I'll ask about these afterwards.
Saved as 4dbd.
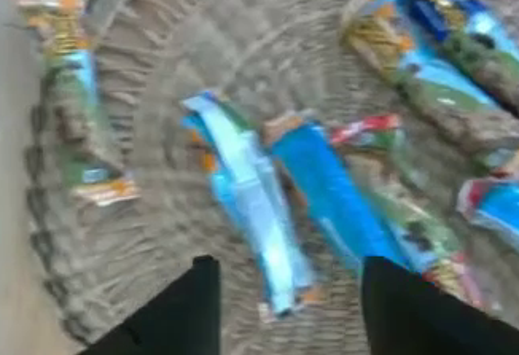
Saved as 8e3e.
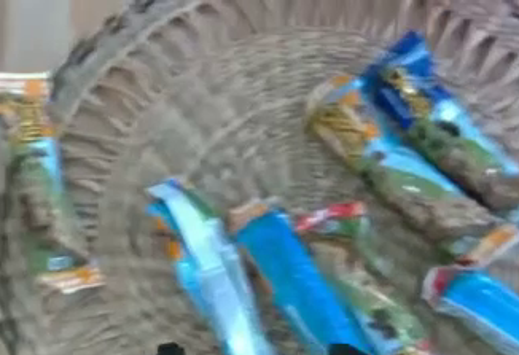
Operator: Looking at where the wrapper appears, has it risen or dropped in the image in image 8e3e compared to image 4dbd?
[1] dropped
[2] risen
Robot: 1
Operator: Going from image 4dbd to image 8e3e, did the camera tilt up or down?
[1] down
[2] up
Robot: 2
